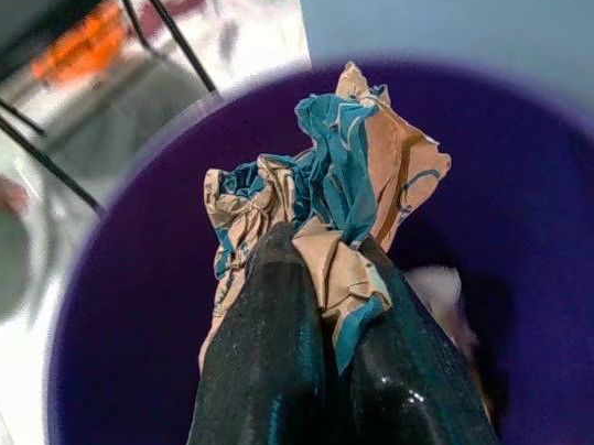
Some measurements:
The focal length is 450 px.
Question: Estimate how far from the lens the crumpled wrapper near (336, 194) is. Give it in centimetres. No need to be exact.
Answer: It's about 8 cm away.

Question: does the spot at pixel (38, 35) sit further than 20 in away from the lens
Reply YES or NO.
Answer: YES

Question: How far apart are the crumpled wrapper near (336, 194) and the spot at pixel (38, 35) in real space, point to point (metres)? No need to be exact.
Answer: The distance is about 0.94 m.

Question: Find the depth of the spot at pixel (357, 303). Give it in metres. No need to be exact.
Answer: It's roughly 0.07 m from the lens.

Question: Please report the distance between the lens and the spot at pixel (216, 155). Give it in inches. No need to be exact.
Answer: The camera is 10 in from the spot at pixel (216, 155).

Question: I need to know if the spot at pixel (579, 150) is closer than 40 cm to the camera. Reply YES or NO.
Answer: YES

